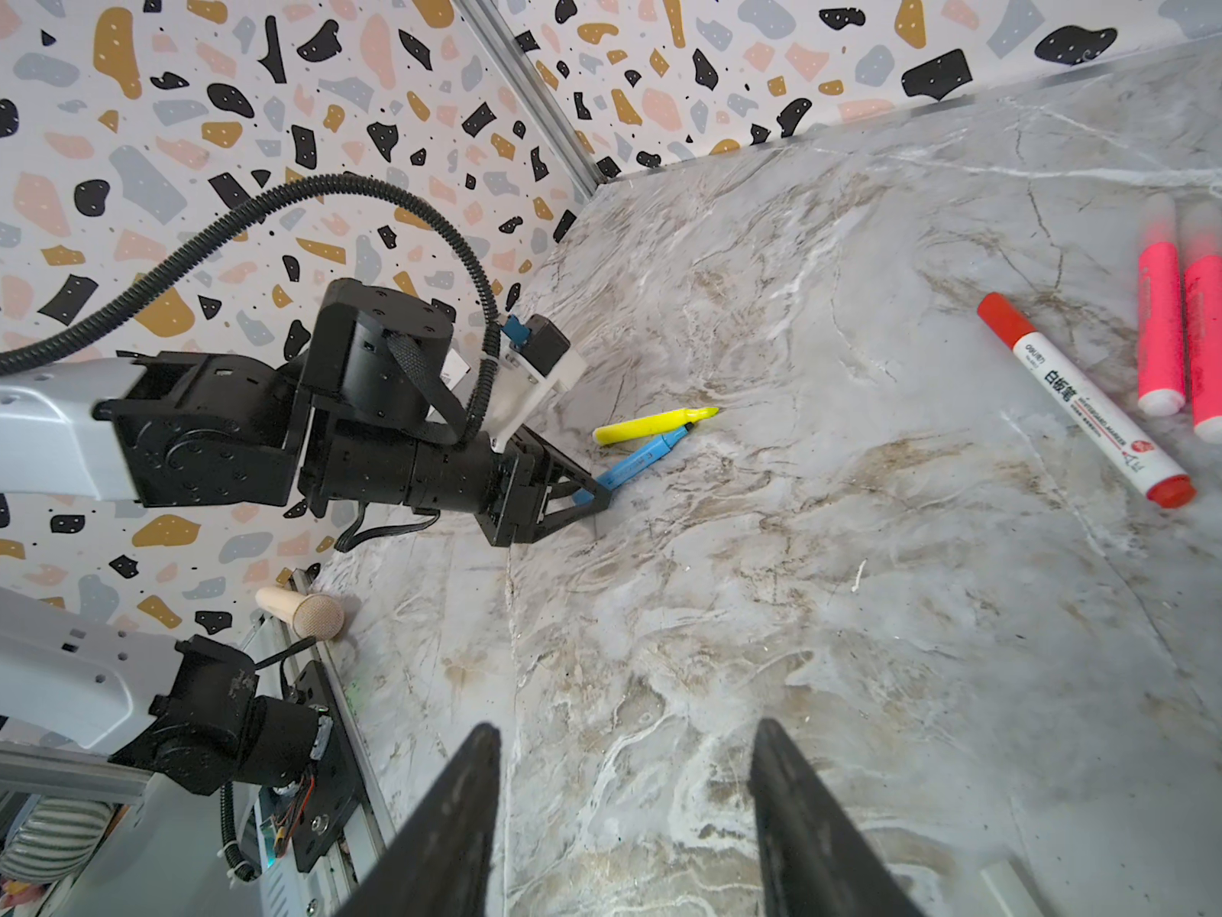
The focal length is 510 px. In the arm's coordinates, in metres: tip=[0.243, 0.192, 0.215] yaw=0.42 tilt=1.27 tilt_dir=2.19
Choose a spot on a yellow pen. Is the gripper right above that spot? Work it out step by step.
Yellow pen: pixel (669, 422)
Going straight down, the gripper lands at: (882, 874)
Offset right in the picture ~ -0.074 m
Offset up in the picture ~ 0.281 m
Picture right, in the arm's axes = (cos(yaw), sin(yaw)) = (cos(0.42), sin(0.42)) = (0.913, 0.408)
Picture up, in the arm's axes = (-sin(yaw), cos(yaw)) = (-0.408, 0.913)
Move = offset right * picture right + offset up * picture up = -0.074 * (0.913, 0.408) + 0.281 * (-0.408, 0.913) = (-0.182, 0.226) m
Goal = tip + move = (0.243, 0.192) + (-0.182, 0.226) = (0.061, 0.418) m
Distance to move = sqrt((-0.182)**2 + 0.226**2) = 0.290 m
Lined up (within 0.02 m)? 0.290 >= 0.02, so no
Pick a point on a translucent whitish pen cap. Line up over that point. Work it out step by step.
Translucent whitish pen cap: pixel (1204, 231)
Going straight down, the gripper lands at: (882, 874)
Offset right in the picture ~ 0.240 m
Offset up in the picture ~ 0.233 m
Picture right, in the arm's axes = (cos(yaw), sin(yaw)) = (cos(0.42), sin(0.42)) = (0.913, 0.408)
Picture up, in the arm's axes = (-sin(yaw), cos(yaw)) = (-0.408, 0.913)
Move = offset right * picture right + offset up * picture up = 0.240 * (0.913, 0.408) + 0.233 * (-0.408, 0.913) = (0.124, 0.311) m
Goal = tip + move = (0.243, 0.192) + (0.124, 0.311) = (0.367, 0.503) m
Distance to move = sqrt(0.124**2 + 0.311**2) = 0.335 m
Lined up already (within 0.02 m)? 0.335 >= 0.02, so no
